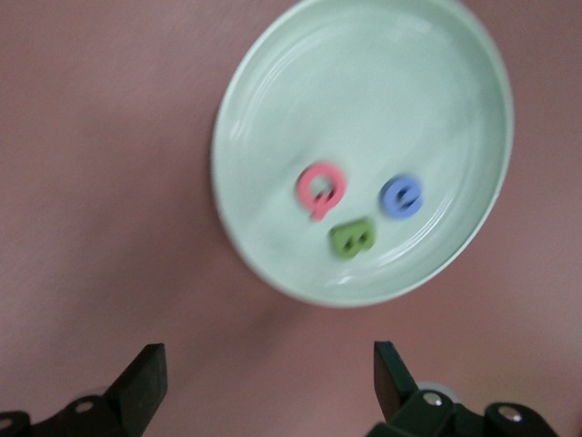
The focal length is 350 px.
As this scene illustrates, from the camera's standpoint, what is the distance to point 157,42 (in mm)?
192

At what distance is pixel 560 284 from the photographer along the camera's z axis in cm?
32.9

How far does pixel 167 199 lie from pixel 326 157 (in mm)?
105

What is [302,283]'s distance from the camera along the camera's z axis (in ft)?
0.772

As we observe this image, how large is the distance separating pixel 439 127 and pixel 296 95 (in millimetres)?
105

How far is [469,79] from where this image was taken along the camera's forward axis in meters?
0.229

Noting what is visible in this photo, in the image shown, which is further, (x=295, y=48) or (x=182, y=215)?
(x=182, y=215)

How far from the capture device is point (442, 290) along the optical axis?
0.973 ft

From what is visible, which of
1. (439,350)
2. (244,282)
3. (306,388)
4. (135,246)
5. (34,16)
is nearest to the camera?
(34,16)

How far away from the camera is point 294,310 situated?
0.877ft

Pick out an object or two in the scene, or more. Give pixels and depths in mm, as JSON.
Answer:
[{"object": "green letter", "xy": [352, 238], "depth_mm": 249}, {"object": "red letter", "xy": [319, 190], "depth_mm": 239}, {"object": "blue letter", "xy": [401, 196], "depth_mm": 251}]

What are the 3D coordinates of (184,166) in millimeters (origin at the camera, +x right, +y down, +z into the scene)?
(-67, -33, 215)

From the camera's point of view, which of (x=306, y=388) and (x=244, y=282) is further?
(x=306, y=388)

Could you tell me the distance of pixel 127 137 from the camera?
20.3 cm

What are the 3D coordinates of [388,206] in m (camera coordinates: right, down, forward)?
(0.068, -0.010, 0.248)

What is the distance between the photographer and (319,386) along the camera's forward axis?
29.7cm

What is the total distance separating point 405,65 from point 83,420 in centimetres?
23.9

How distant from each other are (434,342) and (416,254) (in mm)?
103
